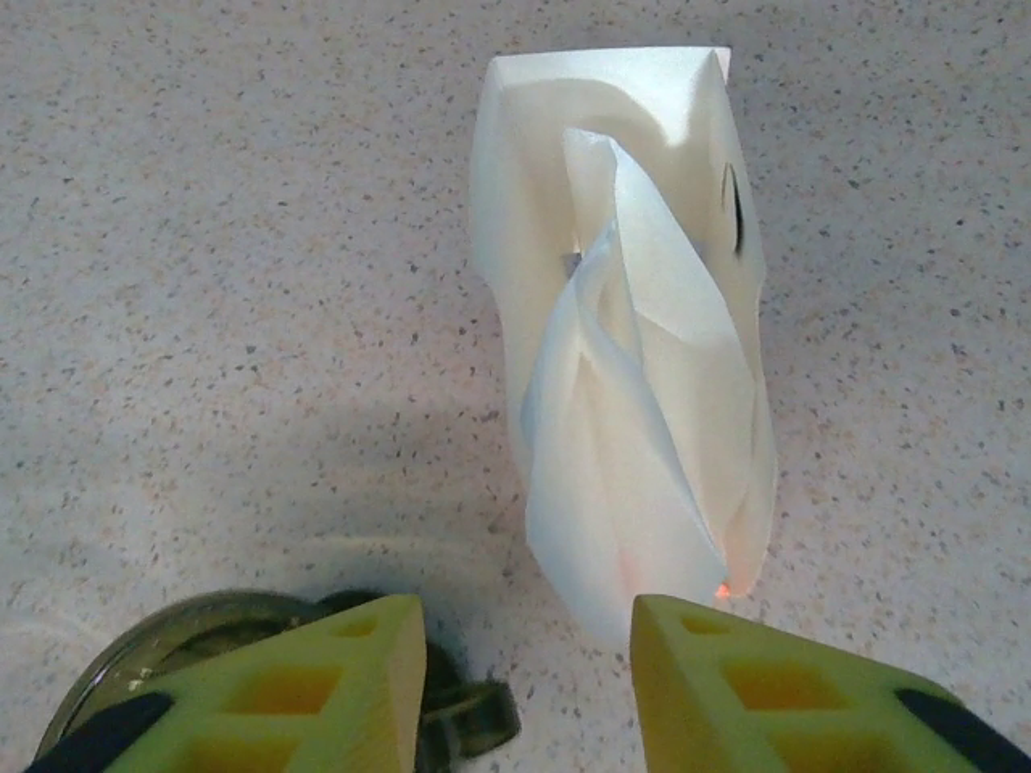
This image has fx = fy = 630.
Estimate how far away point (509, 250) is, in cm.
14.8
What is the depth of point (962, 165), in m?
0.263
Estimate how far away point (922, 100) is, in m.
0.271
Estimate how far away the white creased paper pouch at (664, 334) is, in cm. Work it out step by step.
Actual size ≈ 6.2 cm
Endpoints: (506, 360), (756, 320)
Apparent size = √((756 − 506)² + (360 − 320)²) = 253 px
Distance from the camera = focal length × actual size ÷ apparent size = 630 × 6.2 ÷ 253 = 15.4 cm
